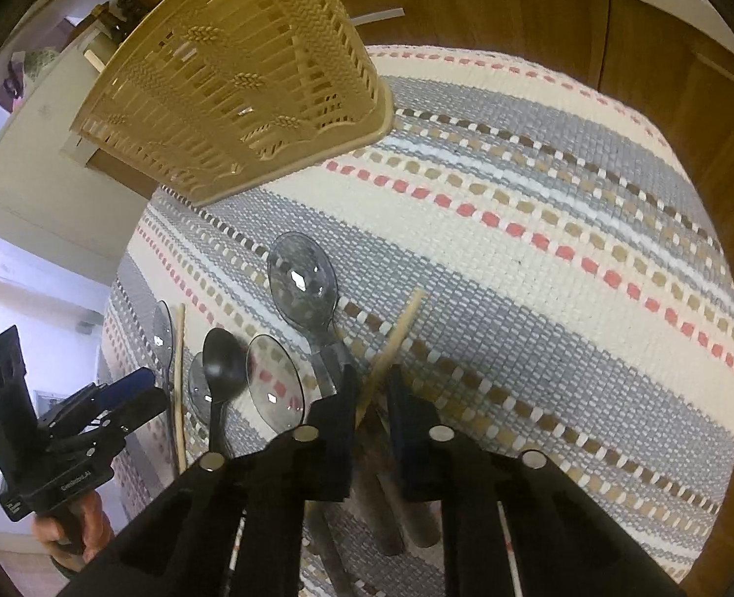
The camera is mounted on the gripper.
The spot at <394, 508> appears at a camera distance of 11 cm.
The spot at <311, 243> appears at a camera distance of 17 cm.
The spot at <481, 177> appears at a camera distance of 14 cm.
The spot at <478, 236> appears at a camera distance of 13 cm.
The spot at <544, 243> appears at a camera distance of 12 cm.
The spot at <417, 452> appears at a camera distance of 7 cm.
